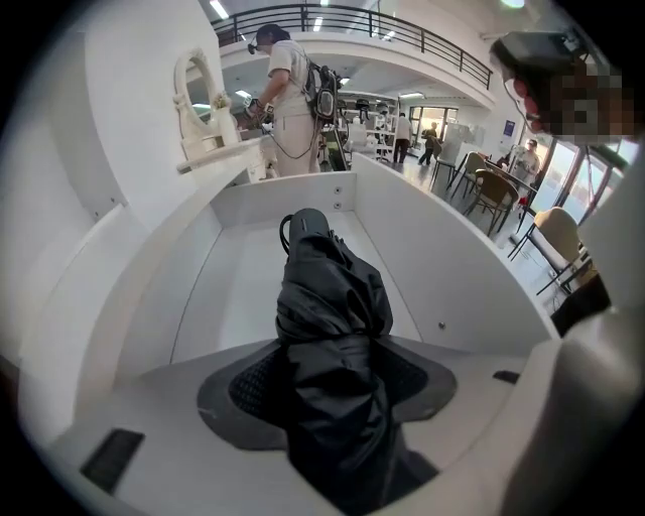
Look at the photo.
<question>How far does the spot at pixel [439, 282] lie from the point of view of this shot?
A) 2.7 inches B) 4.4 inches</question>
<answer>B</answer>
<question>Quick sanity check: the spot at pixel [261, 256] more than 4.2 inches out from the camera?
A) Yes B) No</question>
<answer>A</answer>
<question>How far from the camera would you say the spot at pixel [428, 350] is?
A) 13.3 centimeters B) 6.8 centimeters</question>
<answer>B</answer>
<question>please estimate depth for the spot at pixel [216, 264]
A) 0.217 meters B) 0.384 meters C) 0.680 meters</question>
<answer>A</answer>
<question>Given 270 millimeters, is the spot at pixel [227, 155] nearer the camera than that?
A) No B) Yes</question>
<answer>A</answer>
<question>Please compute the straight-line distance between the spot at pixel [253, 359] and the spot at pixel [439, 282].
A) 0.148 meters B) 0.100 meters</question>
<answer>A</answer>
